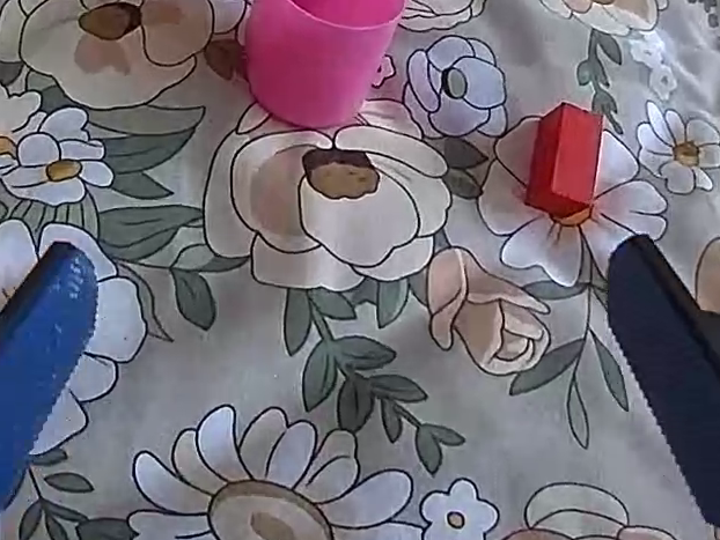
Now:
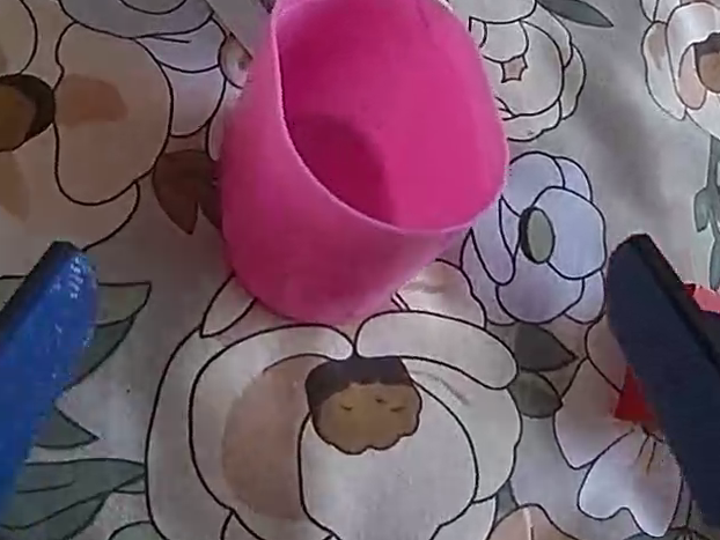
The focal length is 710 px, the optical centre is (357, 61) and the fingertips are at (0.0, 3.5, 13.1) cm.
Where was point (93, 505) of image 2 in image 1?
[169, 234]
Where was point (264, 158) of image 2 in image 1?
[269, 11]
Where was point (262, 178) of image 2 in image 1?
[269, 27]
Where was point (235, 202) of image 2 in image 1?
[255, 61]
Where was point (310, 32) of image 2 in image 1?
out of view
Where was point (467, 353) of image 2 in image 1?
[410, 153]
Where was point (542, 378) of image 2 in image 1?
[465, 173]
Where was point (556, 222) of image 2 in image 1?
[468, 76]
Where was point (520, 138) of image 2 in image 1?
[442, 27]
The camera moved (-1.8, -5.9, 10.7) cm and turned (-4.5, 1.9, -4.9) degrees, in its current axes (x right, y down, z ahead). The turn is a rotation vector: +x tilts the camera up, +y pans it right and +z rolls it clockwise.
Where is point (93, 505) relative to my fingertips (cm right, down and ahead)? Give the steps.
In image 1: (169, 234)
Lens distortion: too large to triangulate
Depth ≈ 11.7 cm
Right of the camera ≈ -5.4 cm
Down from the camera ≈ 9.1 cm
From the fingertips = (right, down, depth) - fingertips = (-5.4, 9.1, 11.7) - (0.0, 3.5, 13.1) = (-5.4, 5.6, -1.4) cm
If I closed now, would that point be between the fingertips? no
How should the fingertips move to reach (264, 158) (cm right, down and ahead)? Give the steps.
In image 1: (269, 11)
Lens distortion: small
Without the rotation = (269, 11) rotated by (4.5, -1.9, 4.9) degrees = (251, -54)
Disparity in y = -54 - 158 = -212 px
Pixels from centre = -54 - 61 = -115 px
Depth = (focal length × move down - pixels from centre × move ahead) / disparity = (710 × (-5.9) - (-115) × 10.7) / (-212) = (-4189 - (-1230.5)) / (-212) = -2958.5 / (-212) = 14.0 cm
Right of the camera = (x - centre x) × depth / focal length = (264 - 357) × 14.0 / 710 = -1.8 cm
Down from the camera = (y - centre y) × depth / focal length = (158 - 61) × 14.0 / 710 = 1.9 cm
From the fingertips = (right, down, depth) - fingertips = (-1.8, 1.9, 14.0) - (0.0, 3.5, 13.1) = (-1.8, -1.6, 0.9) cm
If I closed now, would that point be between the fingertips? maybe
